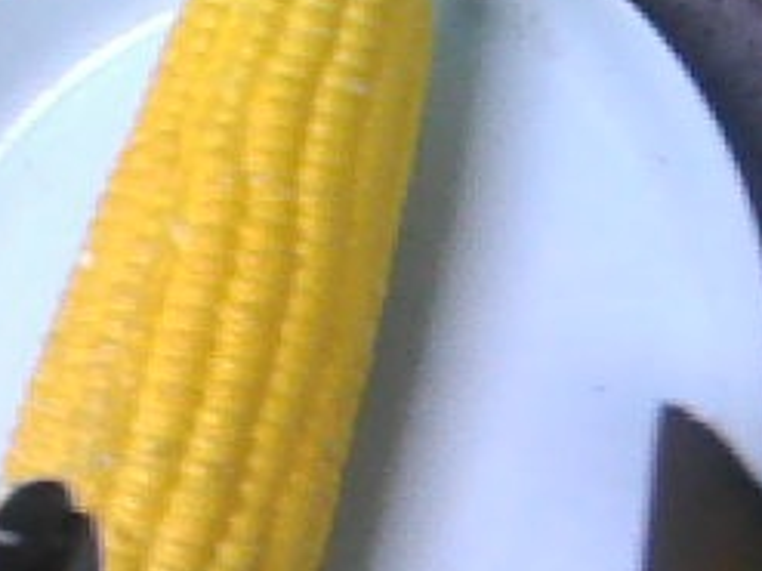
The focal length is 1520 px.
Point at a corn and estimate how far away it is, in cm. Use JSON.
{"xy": [195, 387], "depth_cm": 21.2}
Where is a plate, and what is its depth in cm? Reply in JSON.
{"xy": [581, 279], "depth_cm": 23.4}
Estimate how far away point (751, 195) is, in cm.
23.6
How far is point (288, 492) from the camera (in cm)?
21.3
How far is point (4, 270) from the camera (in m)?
0.287
